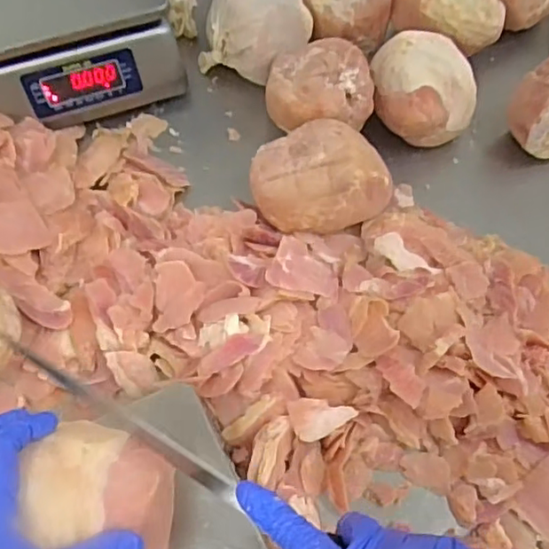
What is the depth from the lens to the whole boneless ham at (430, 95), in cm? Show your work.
Opposite edges: (423, 31), (423, 148)
Real size parallel to the image plane ~ 14.0 cm
Size in the image = 148 - 31 = 117 px
Focal length ~ 600 px
Distance = focal length * real size / size in the image = 600 * 14.0 / 117 = 71.8 cm
